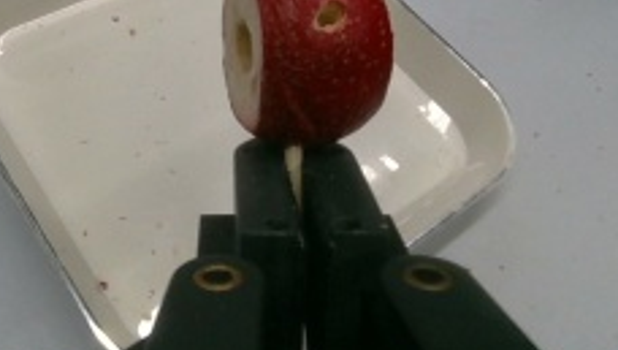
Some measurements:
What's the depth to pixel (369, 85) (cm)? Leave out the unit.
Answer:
9.1
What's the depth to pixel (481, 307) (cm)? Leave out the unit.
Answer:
6.8
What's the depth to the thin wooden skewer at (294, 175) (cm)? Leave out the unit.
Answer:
9.3
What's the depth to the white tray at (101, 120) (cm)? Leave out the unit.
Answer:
18.5
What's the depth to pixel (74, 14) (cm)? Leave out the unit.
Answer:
20.4
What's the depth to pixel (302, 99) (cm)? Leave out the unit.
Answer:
8.9
